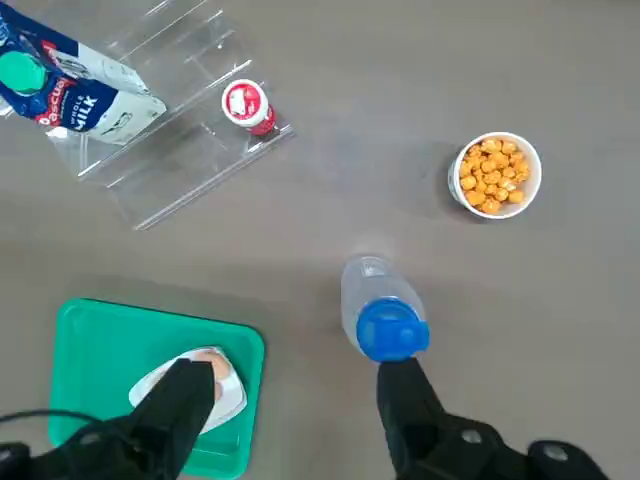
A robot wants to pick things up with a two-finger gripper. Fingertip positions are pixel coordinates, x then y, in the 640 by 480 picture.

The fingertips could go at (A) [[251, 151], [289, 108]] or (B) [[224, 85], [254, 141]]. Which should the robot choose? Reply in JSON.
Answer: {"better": "B", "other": "slips"}

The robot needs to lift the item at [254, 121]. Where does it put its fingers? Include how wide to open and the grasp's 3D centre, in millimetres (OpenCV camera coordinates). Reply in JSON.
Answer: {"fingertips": [[230, 129], [270, 87]], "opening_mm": 75, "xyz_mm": [-96, -178, 507]}

